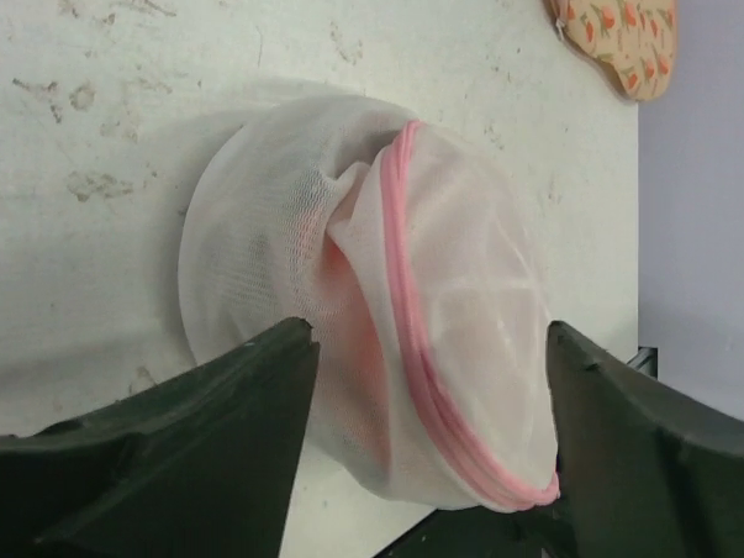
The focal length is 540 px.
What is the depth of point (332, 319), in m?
0.167
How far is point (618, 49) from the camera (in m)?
0.548
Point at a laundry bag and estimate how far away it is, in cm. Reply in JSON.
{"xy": [354, 231], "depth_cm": 16.0}
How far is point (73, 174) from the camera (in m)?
0.192
